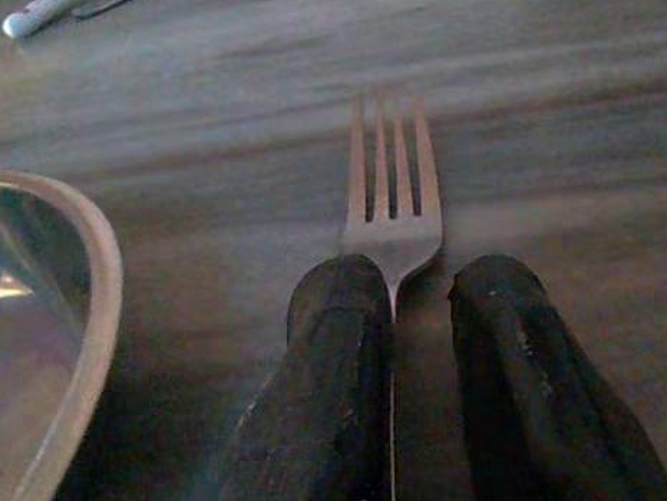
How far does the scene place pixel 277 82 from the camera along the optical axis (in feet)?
0.656

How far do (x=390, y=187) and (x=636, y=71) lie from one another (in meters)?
0.078

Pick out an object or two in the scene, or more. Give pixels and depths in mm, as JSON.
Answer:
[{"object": "fork", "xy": [390, 191], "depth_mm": 140}]

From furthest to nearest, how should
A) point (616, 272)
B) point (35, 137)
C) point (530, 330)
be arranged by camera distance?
point (35, 137) > point (616, 272) > point (530, 330)

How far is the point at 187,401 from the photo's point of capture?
0.109 m

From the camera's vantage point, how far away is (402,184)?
140 millimetres

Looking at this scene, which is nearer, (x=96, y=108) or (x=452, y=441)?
(x=452, y=441)

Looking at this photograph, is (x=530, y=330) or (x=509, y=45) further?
(x=509, y=45)

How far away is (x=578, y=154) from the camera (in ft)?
0.436

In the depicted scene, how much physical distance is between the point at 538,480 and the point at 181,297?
89 millimetres

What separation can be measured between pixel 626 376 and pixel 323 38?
17.3 centimetres

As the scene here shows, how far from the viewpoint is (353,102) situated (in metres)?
0.176

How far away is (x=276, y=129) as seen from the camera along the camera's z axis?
175 mm

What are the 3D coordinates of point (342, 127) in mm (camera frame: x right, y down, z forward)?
(3, -35, 167)

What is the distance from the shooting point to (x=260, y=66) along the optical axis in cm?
21.4

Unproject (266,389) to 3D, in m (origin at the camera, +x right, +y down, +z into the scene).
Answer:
(-0.008, 0.016, 0.070)

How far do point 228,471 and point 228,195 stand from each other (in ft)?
0.338

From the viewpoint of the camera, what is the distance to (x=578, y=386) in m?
0.068
